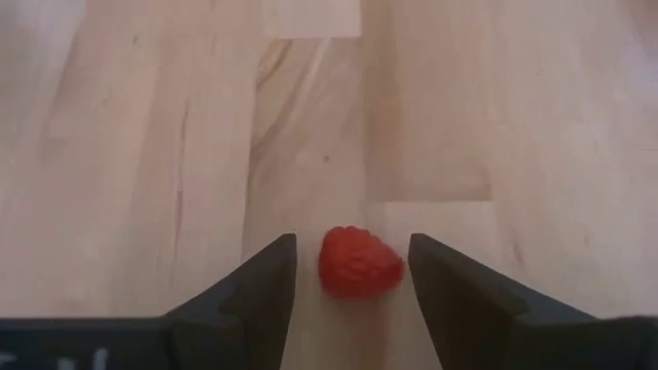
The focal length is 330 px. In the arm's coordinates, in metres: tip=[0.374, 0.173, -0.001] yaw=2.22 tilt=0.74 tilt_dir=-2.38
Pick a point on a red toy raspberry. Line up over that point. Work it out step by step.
Red toy raspberry: at (358, 263)
Where the gripper would land: (358, 244)
Gap right in the picture ≈ 0.000 m
Gap up in the picture ≈ -0.006 m
Picture right, in the arm's axes = (cos(yaw), sin(yaw)) = (cos(2.22), sin(2.22)) = (-0.605, 0.797)
Picture up, in the arm's axes = (-sin(yaw), cos(yaw)) = (-0.797, -0.605)
Move = gap right × picture right + gap up × picture up = 0.000 × (-0.605, 0.797) + (-0.006) × (-0.797, -0.605) = (0.005, 0.004) m
New position = tip + move = (0.374, 0.173) + (0.005, 0.004) = (0.379, 0.177) m
Distance to move = √(0.005² + 0.004²) = 0.006 m
Lined up before moving (within 0.02 m)? 0.006 < 0.02, so yes
